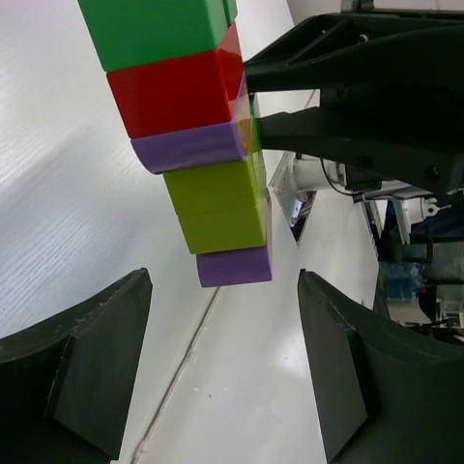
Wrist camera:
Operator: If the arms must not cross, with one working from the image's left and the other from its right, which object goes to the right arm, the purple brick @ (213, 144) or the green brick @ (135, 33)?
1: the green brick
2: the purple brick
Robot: 2
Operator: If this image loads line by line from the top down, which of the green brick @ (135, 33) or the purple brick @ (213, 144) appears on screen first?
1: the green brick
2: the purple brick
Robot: 1
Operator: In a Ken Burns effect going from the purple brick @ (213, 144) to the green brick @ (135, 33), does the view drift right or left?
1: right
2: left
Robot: 2
